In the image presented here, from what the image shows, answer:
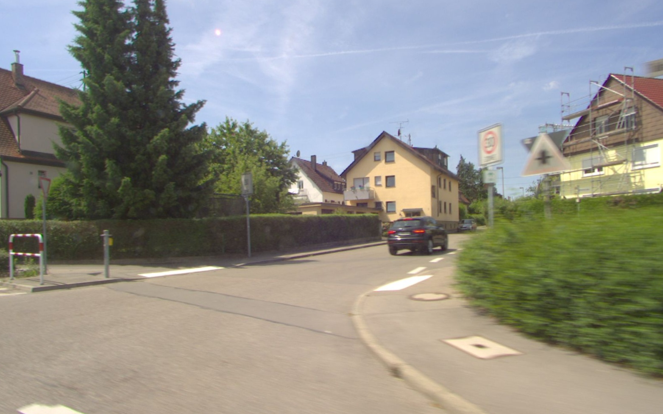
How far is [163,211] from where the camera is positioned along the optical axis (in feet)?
54.4

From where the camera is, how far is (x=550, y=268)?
15.4 feet

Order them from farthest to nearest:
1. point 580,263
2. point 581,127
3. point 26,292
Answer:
point 581,127, point 26,292, point 580,263

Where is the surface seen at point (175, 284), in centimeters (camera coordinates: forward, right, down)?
(1059, -401, 193)

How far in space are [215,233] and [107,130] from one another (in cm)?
532

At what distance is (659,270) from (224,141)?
25.2 meters

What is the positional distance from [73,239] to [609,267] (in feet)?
55.8

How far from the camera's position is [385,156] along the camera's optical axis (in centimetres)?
4652

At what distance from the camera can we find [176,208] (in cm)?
1686

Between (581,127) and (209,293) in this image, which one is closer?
(209,293)

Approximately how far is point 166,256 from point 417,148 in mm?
38980

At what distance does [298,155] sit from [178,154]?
135ft

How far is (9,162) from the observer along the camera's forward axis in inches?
892

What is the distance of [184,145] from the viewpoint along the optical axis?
57.4 ft

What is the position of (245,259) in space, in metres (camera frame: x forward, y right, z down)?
(16.68, -3.46, 2.04)

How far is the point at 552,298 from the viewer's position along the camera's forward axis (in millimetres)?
4582

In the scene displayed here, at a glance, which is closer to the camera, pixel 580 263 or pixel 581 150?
pixel 580 263

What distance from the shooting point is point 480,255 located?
589 cm

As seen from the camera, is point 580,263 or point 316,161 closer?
point 580,263

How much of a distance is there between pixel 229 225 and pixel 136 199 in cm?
363

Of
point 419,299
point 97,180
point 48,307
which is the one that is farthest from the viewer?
point 97,180

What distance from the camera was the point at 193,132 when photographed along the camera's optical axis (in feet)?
55.0

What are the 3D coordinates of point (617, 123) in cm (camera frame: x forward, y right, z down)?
(2883, 1958, -548)
